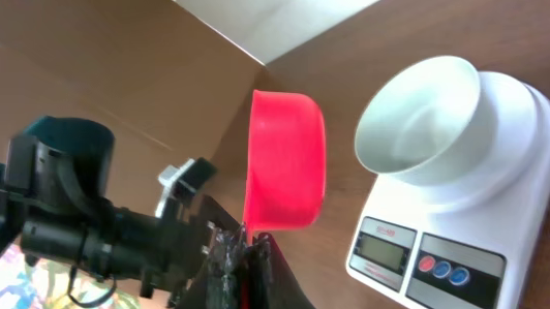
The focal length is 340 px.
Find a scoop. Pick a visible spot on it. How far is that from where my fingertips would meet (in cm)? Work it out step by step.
Where the fingertips would meet: pixel (250, 248), depth ~ 9.5 cm
Scoop: pixel (285, 186), depth ~ 11.3 cm
Forward = object depth - fingertip depth = 11.3 - 9.5 = 1.8 cm
Right of the fingertips ~ 1.2 cm
Down from the fingertips ~ -1.4 cm
Distance = sqrt(forward**2 + right**2 + down**2) = sqrt(1.8**2 + 1.2**2 + (-1.4)**2) = 2.6 cm
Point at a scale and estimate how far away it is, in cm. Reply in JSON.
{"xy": [446, 236], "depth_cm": 27.1}
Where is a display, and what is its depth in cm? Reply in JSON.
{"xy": [382, 251], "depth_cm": 31.8}
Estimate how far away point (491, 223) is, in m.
0.245
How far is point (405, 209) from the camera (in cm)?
31.5
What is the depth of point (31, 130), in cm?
25.4
